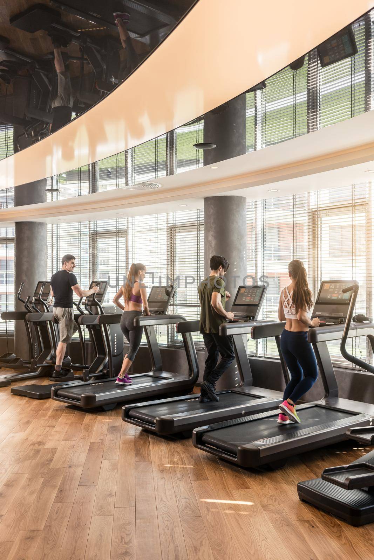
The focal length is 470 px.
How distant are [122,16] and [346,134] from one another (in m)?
3.26

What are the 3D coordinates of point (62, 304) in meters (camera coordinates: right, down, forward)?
(-1.80, 0.36, 6.76)

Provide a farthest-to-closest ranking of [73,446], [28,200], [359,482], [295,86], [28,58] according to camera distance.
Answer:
[28,200] > [73,446] > [295,86] > [359,482] > [28,58]

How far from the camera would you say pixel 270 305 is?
6324mm

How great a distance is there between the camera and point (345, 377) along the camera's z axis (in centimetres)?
511

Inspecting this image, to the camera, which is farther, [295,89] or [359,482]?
[295,89]

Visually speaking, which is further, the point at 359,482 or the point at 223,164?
the point at 223,164

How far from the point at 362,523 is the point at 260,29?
8.87 feet

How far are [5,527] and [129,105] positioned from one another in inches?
102

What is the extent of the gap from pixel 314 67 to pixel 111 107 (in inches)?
54.8

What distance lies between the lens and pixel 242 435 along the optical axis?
380 cm

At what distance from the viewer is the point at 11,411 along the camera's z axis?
548cm

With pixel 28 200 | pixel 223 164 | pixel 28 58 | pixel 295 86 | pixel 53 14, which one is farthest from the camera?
pixel 28 200

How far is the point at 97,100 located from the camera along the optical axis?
178 cm

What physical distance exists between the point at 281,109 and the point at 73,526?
326 cm

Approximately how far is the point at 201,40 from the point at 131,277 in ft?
13.1

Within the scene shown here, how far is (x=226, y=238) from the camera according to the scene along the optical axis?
20.1 ft

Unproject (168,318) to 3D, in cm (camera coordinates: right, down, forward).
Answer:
(-24, 49, 600)

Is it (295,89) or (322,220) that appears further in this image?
(322,220)

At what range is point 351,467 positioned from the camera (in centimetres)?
300

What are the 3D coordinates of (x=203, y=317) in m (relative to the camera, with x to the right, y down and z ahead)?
(0.18, 0.40, 4.96)

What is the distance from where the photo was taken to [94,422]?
5.01m

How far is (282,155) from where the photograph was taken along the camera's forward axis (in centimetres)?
471
